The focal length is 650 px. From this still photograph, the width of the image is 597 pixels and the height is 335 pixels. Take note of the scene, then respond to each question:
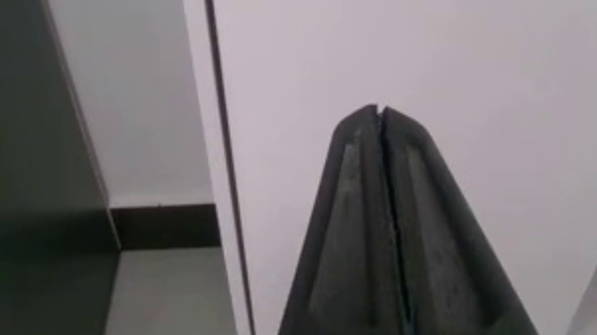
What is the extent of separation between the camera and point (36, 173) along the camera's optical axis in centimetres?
55.1

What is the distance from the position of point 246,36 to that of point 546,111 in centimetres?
16.5

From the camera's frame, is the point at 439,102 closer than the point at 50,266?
Yes

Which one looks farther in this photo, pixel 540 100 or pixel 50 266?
pixel 50 266

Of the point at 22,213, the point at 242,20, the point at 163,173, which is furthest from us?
the point at 163,173

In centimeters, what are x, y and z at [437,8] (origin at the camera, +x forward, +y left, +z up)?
(29.5, -6.5, 7.3)

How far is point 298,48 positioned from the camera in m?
0.307

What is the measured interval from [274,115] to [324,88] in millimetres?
31

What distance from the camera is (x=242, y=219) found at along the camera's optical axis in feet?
1.268

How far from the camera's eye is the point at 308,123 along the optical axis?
1.110 feet

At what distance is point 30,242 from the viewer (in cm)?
53.3

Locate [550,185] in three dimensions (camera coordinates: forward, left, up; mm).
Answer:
(379, -151, -11)

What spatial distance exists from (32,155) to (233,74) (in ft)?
0.972

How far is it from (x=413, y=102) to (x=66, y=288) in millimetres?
415

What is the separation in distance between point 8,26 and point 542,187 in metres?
0.406

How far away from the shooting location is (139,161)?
0.699 metres

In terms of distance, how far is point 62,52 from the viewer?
60.9 cm

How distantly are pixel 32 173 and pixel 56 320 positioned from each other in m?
0.134

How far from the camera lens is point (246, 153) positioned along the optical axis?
1.151 feet

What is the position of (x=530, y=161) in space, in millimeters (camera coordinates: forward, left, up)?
(364, -133, 3)

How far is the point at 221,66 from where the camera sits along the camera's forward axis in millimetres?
314

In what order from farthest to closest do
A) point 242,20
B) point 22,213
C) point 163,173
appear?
point 163,173, point 22,213, point 242,20

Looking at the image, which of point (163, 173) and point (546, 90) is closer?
point (546, 90)
